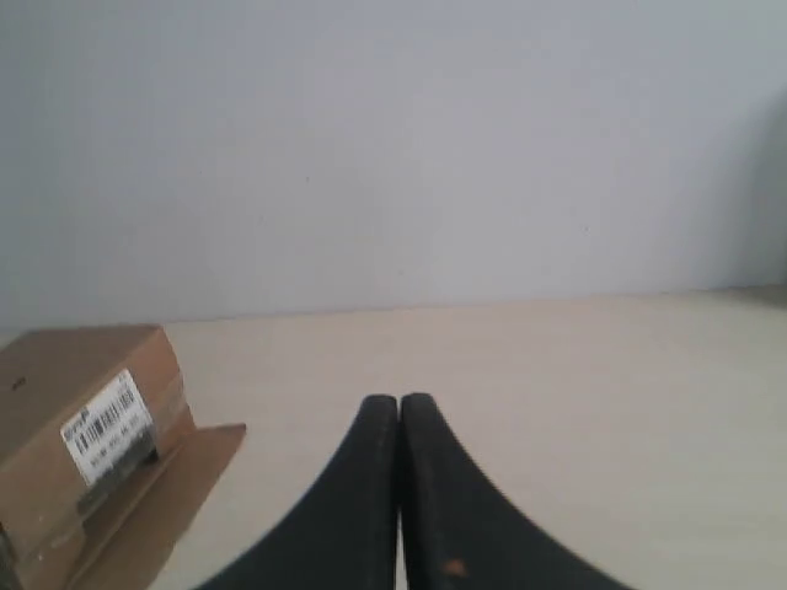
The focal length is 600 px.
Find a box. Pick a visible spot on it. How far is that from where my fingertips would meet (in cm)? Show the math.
Where the fingertips would meet: at (398, 440), depth ≈ 12.0 cm
Box: at (96, 423), depth ≈ 41.9 cm
Forward = object depth - fingertip depth = 41.9 - 12.0 = 29.9 cm
Right of the fingertips ≈ -20.3 cm
Down from the fingertips ≈ 7.1 cm
Straight-line distance = sqrt(forward^2 + right^2 + down^2) = sqrt(29.9^2 + (-20.3)^2 + 7.1^2) = 36.8 cm
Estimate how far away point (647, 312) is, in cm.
63.8
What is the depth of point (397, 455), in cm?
9.6
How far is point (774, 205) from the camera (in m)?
0.63
